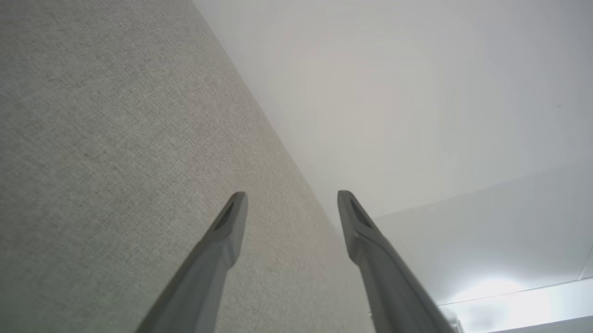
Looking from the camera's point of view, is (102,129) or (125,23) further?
(125,23)

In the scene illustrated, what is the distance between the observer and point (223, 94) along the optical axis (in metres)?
0.283

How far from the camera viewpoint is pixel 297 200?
372 mm

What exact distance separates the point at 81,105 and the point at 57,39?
1.82 inches

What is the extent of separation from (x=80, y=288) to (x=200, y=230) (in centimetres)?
7.9

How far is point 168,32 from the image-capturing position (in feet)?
0.773

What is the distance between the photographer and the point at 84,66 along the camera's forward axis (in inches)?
5.67

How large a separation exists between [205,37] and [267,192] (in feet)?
0.753

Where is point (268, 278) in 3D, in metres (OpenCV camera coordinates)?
(-0.028, 0.123, 0.233)

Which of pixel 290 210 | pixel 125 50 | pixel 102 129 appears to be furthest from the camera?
pixel 290 210

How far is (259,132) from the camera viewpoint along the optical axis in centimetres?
33.2

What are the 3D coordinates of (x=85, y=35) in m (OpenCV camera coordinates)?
(-0.148, -0.087, 0.152)

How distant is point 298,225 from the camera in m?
0.336

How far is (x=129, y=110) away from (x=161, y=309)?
160mm

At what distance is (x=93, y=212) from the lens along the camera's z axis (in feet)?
0.414

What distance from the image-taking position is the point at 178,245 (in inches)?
6.43

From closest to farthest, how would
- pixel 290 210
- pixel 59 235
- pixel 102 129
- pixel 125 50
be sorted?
pixel 59 235 < pixel 102 129 < pixel 125 50 < pixel 290 210

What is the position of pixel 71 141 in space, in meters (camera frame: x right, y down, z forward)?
(-0.129, -0.010, 0.125)

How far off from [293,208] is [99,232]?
24.3 centimetres

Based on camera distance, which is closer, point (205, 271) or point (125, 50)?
point (205, 271)

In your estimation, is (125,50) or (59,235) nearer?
(59,235)

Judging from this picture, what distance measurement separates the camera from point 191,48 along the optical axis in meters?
0.262

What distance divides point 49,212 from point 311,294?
11.03 inches
